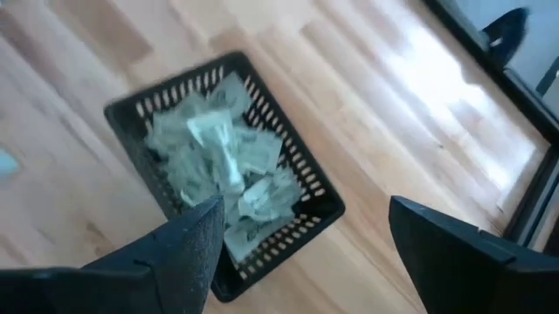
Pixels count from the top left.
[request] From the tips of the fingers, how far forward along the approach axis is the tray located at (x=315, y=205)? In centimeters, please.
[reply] 11.4 centimetres
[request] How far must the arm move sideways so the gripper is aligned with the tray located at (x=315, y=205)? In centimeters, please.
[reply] right by 1.5 centimetres
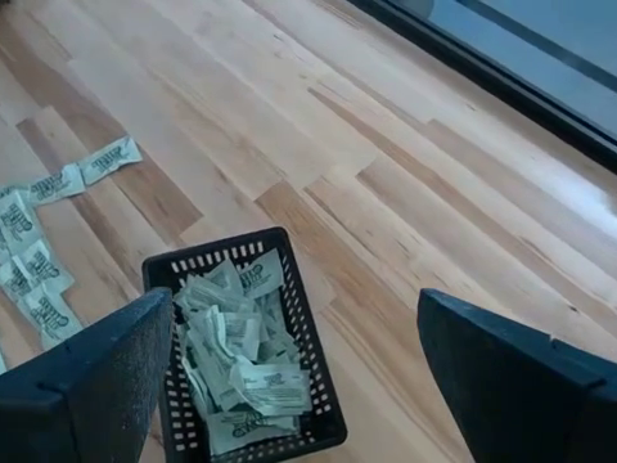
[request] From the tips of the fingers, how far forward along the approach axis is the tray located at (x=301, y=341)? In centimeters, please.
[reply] 15.6 centimetres
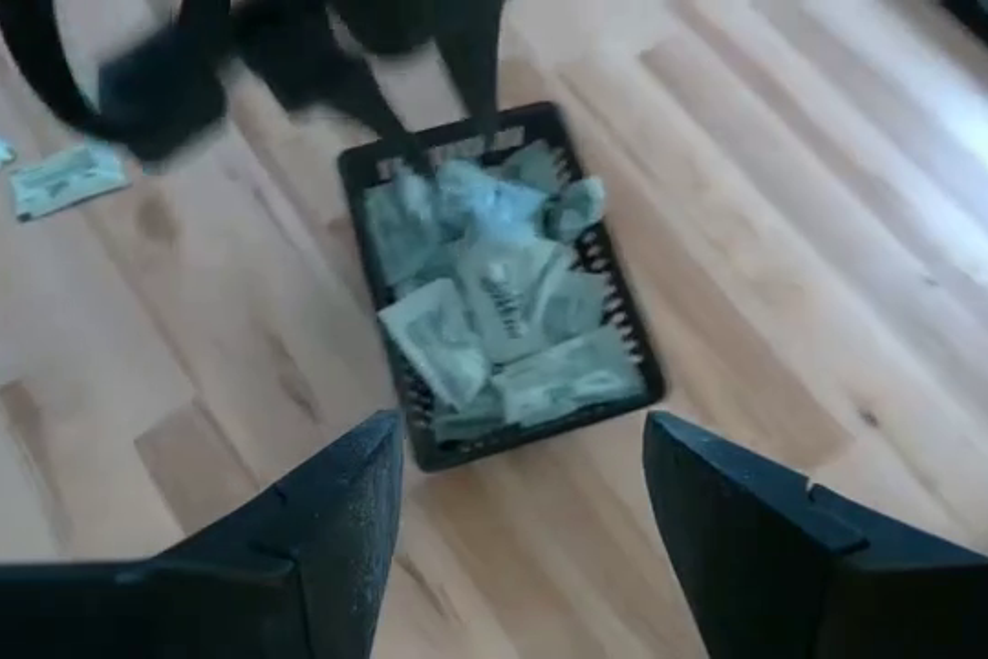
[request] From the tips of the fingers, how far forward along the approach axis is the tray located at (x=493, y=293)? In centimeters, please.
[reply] 16.9 centimetres
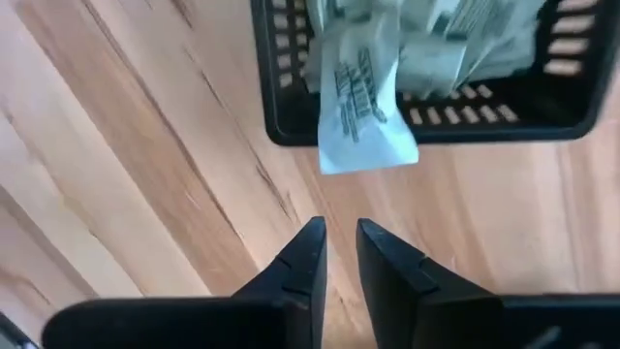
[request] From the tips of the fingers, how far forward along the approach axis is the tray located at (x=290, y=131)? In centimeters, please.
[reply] 1.9 centimetres
